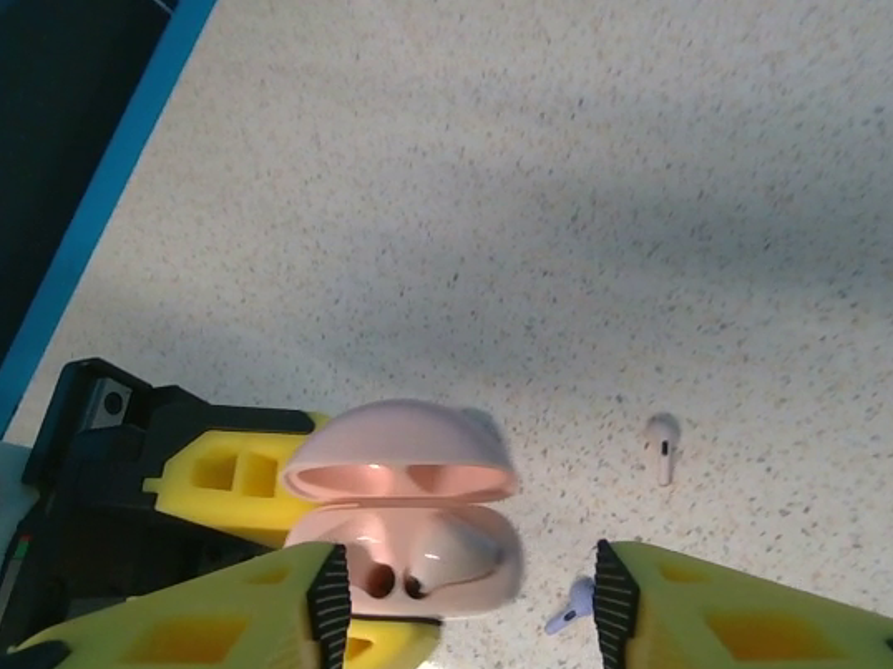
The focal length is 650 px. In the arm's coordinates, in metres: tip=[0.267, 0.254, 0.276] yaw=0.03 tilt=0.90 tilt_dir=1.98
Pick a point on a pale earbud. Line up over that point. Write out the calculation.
Pale earbud: pixel (455, 553)
Going straight down, the gripper lands at: (697, 573)
Gap right in the picture ≈ -0.016 m
Gap up in the picture ≈ 0.003 m
Picture right, in the arm's axes = (cos(yaw), sin(yaw)) = (cos(0.03), sin(0.03)) = (1.000, 0.030)
Picture up, in the arm's axes = (-sin(yaw), cos(yaw)) = (-0.030, 1.000)
Move = gap right × picture right + gap up × picture up = -0.016 × (1.000, 0.030) + 0.003 × (-0.030, 1.000) = (-0.016, 0.003) m
Target = tip + move = (0.267, 0.254) + (-0.016, 0.003) = (0.251, 0.257) m
Distance to move = √((-0.016)² + 0.003²) = 0.016 m
Lined up before moving (within 0.02 m)? 0.016 < 0.02, so yes
